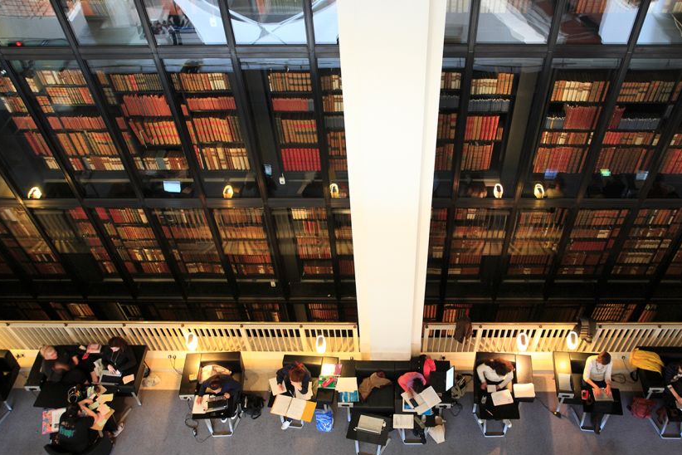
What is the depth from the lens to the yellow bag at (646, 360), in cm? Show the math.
Edge pixels: (628, 357), (663, 364)
Actual size parallel to the image plane ≈ 36.2 cm
Size in pixels = √((663 − 628)² + (364 − 357)²) = 36 px
Focal length ≈ 540 px
Depth = focal length × actual size / size in pixels = 540 × 36.2 / 36 = 543.0 cm
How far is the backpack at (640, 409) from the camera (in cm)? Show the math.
Edge pixels: (629, 404), (650, 414)
Actual size parallel to the image plane ≈ 23.7 cm
Size in pixels = √((650 − 629)² + (414 − 404)²) = 23 px
Depth = focal length × actual size / size in pixels = 540 × 23.7 / 23 = 556.4 cm
